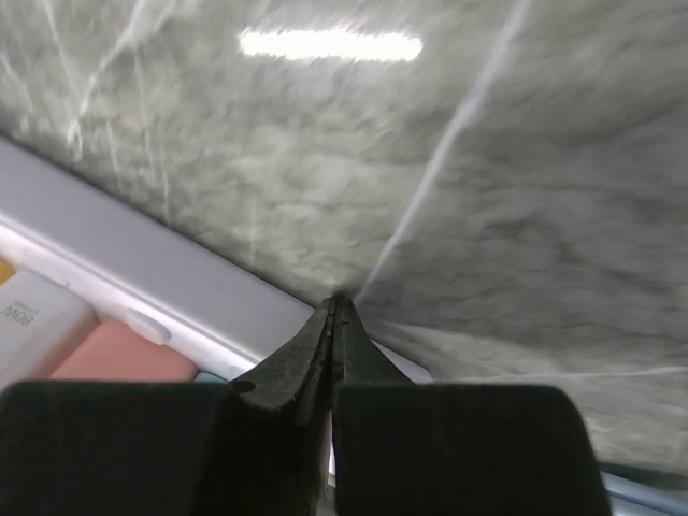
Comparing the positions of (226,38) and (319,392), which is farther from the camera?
(226,38)

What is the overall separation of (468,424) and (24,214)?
0.541 feet

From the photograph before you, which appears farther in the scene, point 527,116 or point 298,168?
point 298,168

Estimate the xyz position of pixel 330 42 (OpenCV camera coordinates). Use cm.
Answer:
(-0.4, -4.3, 8.5)

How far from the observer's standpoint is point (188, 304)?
14.1 cm

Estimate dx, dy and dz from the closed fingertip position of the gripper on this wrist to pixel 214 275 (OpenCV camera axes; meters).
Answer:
(-0.044, -0.011, 0.001)

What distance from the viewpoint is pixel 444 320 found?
13.5cm

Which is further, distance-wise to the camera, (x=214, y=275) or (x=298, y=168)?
(x=214, y=275)

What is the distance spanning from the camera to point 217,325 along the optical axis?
0.140 m

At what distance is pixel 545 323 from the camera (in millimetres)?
118

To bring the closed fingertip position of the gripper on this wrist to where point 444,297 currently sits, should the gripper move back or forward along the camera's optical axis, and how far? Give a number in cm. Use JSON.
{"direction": "back", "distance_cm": 2.3}

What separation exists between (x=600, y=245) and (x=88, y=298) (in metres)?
0.176

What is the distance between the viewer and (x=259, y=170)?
0.118 m

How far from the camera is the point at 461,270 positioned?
11.6 cm

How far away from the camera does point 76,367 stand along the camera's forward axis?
0.521 feet

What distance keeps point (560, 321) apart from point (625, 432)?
2.32 inches

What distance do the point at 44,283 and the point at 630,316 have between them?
203mm

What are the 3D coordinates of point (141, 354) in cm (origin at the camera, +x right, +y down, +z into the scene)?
(-8.4, 3.9, 16.7)

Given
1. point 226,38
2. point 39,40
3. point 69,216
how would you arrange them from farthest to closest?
point 69,216 → point 39,40 → point 226,38

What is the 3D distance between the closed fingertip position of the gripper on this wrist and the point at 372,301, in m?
0.015

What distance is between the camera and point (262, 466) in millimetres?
49

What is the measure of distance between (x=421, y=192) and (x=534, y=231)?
0.091 feet

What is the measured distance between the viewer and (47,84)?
0.126 metres

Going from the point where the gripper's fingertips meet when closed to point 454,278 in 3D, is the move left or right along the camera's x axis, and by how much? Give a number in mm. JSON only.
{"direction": "right", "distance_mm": 34}

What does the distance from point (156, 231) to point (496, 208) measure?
11.8 centimetres

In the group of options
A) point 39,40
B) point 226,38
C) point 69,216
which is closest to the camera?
point 226,38

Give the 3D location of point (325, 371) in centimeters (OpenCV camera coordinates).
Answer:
(-0.5, 2.3, 8.5)
